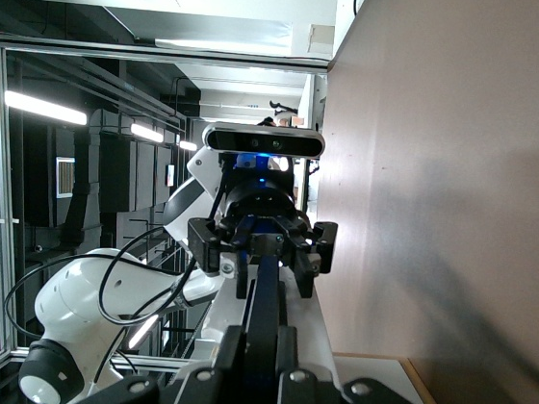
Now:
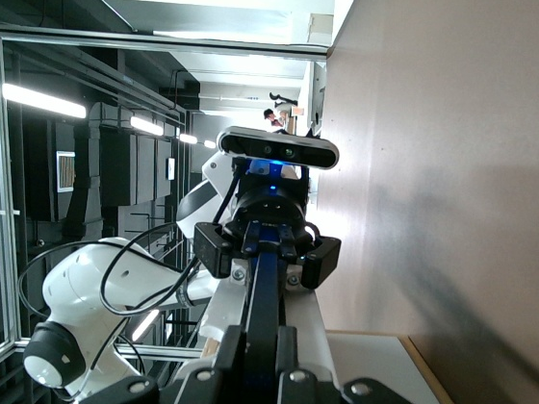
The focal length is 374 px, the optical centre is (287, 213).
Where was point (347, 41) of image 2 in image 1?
[348, 57]
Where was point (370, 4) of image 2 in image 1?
[371, 21]
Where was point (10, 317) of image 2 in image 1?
[6, 326]
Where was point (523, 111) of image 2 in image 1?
[525, 146]
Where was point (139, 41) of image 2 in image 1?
[142, 53]
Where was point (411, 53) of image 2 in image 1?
[412, 76]
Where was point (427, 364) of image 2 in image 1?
[428, 390]
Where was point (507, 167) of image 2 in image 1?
[509, 201]
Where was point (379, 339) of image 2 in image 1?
[379, 362]
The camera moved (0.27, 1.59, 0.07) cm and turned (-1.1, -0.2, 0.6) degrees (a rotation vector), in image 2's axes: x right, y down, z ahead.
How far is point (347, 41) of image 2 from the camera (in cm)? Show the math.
In image 1: (348, 57)
Lens distortion: small
Corrected for the turn = (348, 57) rotated by (1.1, 0.2, -0.6) degrees = (348, 48)
Shift in y = 48 - 41 = 7 px, too small to triangulate
Estimated depth ≈ 91.5 cm
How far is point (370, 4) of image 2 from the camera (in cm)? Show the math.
In image 1: (371, 21)
Lens distortion: small
Corrected for the turn = (371, 21) rotated by (1.1, 0.2, -0.6) degrees = (371, 11)
Shift in y = 11 - 4 = 7 px, too small to triangulate
Estimated depth ≈ 69.0 cm
